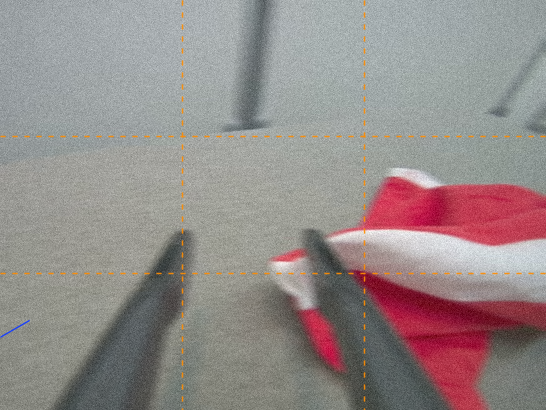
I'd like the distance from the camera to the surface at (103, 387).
4.9 centimetres
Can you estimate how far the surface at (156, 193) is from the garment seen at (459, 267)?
19.7 centimetres
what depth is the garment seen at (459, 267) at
11.7 centimetres
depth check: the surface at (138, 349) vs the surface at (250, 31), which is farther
the surface at (250, 31)
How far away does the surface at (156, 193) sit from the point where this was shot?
21.3 centimetres
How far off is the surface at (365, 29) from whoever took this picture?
63.9 centimetres
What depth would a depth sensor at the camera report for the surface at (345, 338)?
7.0 centimetres
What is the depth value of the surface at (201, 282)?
15.7 centimetres
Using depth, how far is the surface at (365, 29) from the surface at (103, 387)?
76.4 centimetres
